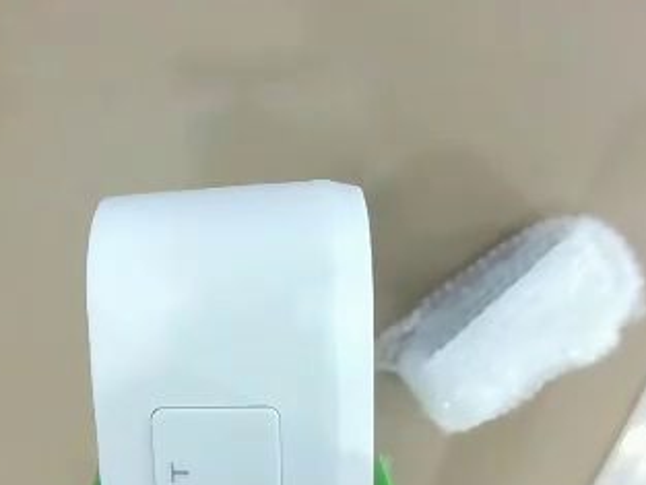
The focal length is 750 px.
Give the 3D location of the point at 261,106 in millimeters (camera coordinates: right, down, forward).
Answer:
(-36, -83, 452)

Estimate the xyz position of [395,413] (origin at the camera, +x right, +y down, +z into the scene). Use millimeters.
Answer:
(50, 114, 498)

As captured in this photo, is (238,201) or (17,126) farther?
(17,126)

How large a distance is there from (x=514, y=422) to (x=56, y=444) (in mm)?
317

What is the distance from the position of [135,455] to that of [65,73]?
366 mm

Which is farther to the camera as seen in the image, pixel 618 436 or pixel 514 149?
pixel 618 436

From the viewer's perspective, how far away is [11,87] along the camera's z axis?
41.8 cm

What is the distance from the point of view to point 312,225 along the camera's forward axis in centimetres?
10.8

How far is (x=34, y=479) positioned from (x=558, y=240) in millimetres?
363

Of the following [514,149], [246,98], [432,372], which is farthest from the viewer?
[514,149]

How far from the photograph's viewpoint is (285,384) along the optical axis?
10.6 cm

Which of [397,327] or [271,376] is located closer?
[271,376]

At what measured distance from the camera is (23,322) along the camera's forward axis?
437 mm

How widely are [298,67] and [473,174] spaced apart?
0.438 ft

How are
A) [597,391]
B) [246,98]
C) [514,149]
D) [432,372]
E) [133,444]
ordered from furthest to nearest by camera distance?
[597,391] → [514,149] → [246,98] → [432,372] → [133,444]

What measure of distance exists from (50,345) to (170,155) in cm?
13.9

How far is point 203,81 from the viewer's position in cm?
44.2

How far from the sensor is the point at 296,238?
10.7cm

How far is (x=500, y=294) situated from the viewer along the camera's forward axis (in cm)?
42.9

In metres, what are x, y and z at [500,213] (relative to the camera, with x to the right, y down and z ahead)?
(0.119, -0.020, 0.495)

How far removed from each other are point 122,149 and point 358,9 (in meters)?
0.169

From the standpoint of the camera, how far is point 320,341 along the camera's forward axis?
0.106 metres

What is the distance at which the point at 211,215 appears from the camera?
10.8 centimetres
